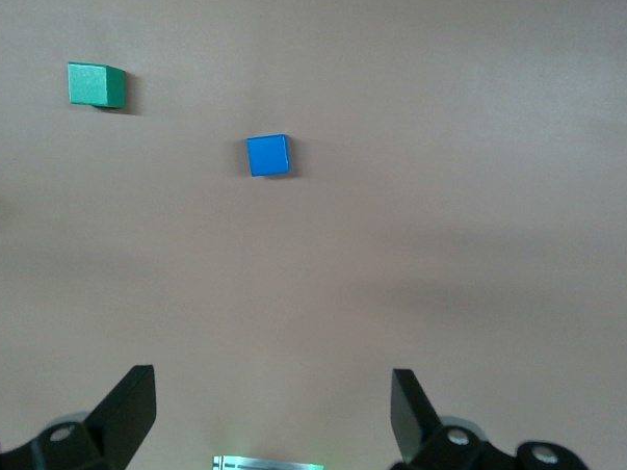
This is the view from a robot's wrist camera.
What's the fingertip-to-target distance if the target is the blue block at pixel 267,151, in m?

The gap from the gripper tips to the blue block at pixel 267,151 is around 0.394 m.

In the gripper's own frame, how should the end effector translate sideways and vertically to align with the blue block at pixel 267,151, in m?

Aligning the claw with the blue block at pixel 267,151 in gripper coordinates takes 0.033 m left and 0.121 m up.

